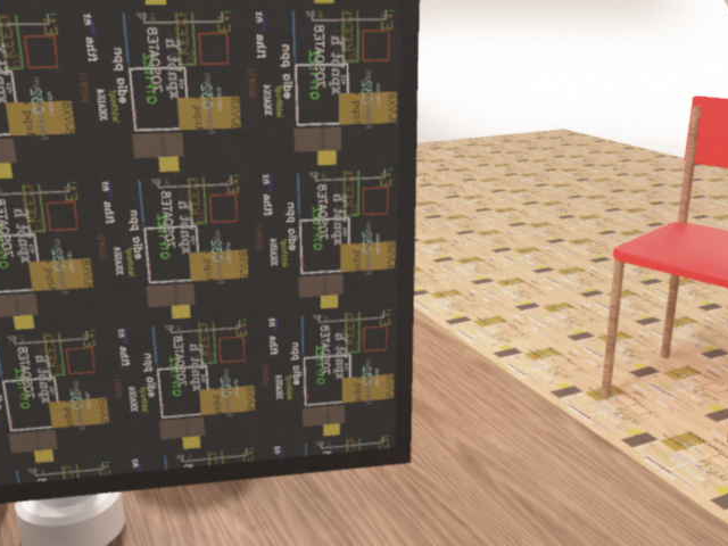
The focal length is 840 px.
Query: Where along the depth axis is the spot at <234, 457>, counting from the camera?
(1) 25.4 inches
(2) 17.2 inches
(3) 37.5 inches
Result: (2) 17.2 inches
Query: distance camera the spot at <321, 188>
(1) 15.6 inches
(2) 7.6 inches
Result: (1) 15.6 inches
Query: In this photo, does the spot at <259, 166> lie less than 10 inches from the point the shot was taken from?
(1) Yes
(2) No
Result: (2) No
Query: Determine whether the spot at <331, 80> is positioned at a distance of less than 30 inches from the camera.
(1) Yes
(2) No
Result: (1) Yes
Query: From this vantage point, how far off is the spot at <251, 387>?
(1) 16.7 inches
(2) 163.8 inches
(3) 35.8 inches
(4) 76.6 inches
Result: (1) 16.7 inches
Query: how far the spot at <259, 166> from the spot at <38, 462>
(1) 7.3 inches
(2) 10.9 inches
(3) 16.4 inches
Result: (1) 7.3 inches
